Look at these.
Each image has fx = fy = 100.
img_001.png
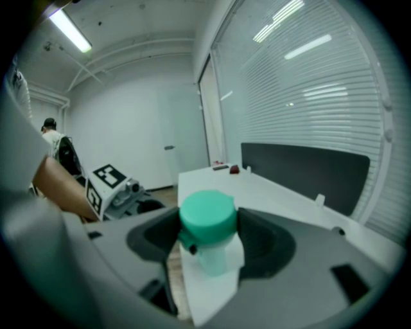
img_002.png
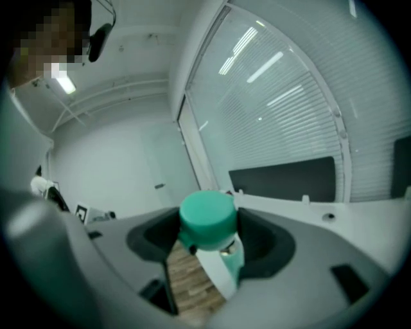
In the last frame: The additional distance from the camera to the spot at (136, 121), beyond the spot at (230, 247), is 1.89 m.
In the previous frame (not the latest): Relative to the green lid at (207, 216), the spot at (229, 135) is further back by 0.98 m.
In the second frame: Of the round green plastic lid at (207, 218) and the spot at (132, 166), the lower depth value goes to the round green plastic lid at (207, 218).
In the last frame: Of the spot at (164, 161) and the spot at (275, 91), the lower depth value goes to the spot at (275, 91).
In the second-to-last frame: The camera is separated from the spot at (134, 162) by 1.97 m.
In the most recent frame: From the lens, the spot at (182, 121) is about 2.20 m away.
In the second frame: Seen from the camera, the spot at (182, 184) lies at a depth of 2.11 m.
